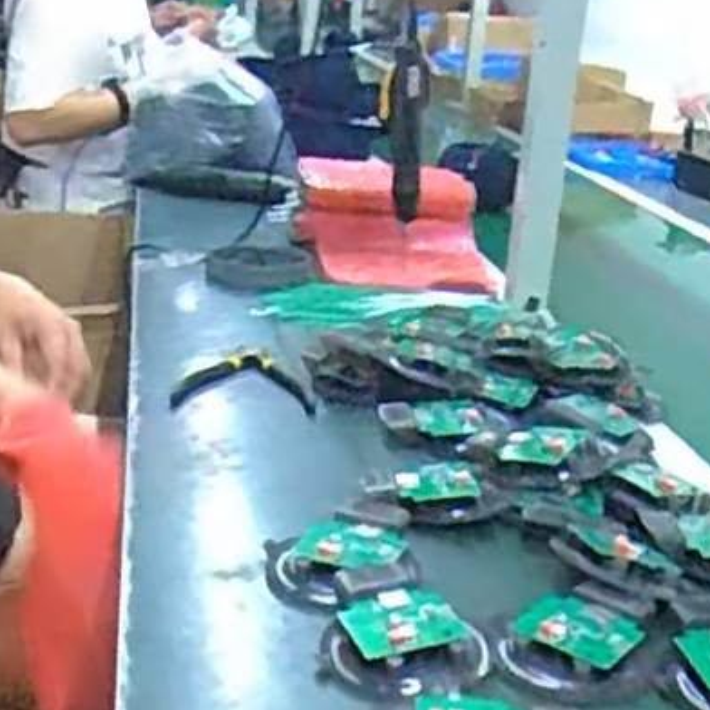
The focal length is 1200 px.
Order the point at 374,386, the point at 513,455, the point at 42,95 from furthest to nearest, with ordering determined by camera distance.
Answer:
the point at 42,95 > the point at 374,386 > the point at 513,455

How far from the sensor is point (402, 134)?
1225 millimetres

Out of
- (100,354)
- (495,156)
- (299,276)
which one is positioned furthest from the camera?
(495,156)

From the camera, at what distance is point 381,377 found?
3.305 feet

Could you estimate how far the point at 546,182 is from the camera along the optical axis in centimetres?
126.1

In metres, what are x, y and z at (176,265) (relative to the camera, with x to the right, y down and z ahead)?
(-0.206, -0.104, 1.400)

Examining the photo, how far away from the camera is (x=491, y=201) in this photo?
182.0 centimetres

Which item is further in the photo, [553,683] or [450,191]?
[450,191]

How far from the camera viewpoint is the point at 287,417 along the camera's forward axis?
964 mm

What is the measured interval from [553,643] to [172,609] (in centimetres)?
21.9

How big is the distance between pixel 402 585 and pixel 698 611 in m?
0.172

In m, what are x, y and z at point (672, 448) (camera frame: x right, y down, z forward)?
(0.260, 0.076, 0.970)

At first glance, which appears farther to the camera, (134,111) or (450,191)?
(134,111)

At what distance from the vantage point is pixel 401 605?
665mm

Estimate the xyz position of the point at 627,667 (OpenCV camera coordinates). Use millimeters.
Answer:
(145, 166, 636)

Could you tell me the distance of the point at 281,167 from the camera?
1.572m

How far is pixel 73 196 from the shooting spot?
2.065 meters

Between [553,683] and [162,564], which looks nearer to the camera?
[553,683]

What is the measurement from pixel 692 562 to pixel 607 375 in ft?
0.928

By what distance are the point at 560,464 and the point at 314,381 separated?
0.900 ft

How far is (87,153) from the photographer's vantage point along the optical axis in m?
2.012

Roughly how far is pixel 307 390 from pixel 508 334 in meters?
0.190

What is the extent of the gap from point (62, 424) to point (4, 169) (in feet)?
4.697
